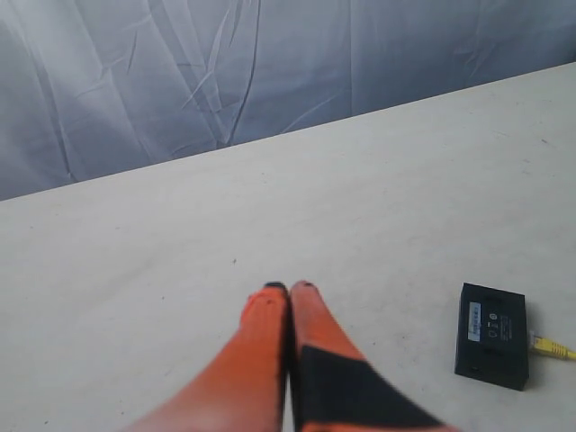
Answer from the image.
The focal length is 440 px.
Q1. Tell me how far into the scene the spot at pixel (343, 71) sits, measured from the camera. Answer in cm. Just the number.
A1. 82.0

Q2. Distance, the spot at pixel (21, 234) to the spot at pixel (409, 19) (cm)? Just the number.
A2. 70.0

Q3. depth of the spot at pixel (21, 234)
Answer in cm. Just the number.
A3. 56.6

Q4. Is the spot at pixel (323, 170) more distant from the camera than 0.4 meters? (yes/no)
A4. yes

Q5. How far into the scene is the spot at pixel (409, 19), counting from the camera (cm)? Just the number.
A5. 79.3

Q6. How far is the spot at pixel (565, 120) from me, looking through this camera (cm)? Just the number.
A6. 67.2

